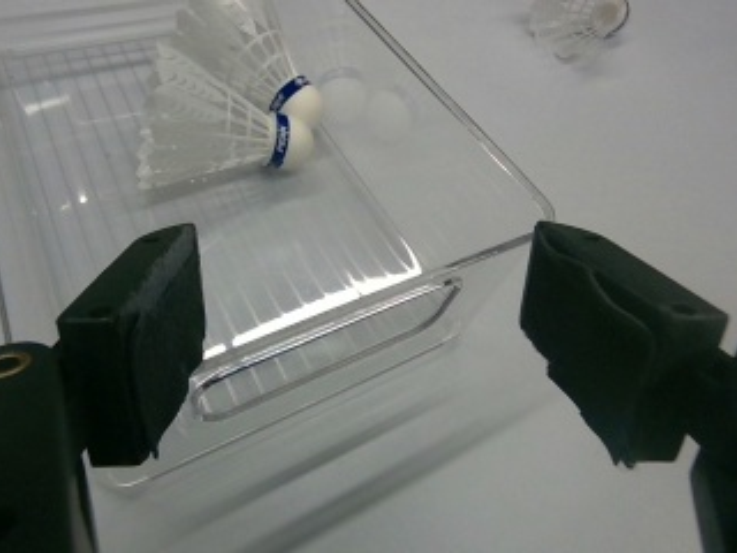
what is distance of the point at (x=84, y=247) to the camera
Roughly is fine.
21 centimetres, roughly.
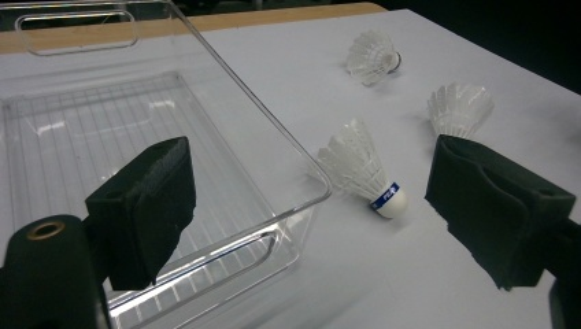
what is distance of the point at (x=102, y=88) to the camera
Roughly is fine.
29 centimetres, roughly.
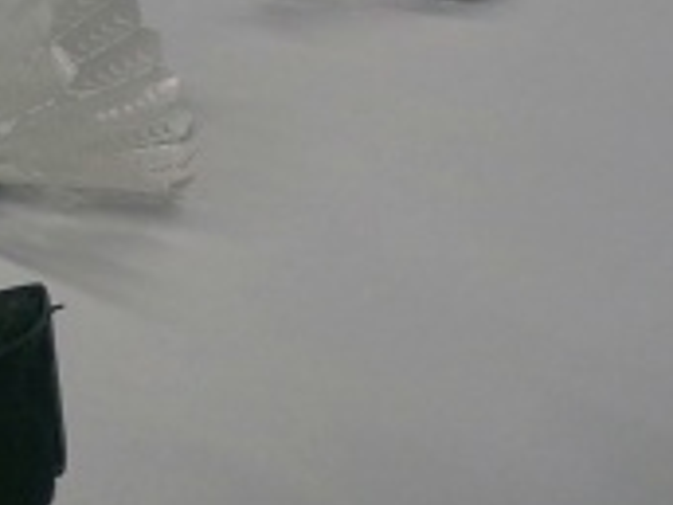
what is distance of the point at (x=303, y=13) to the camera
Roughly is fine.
30 centimetres, roughly.
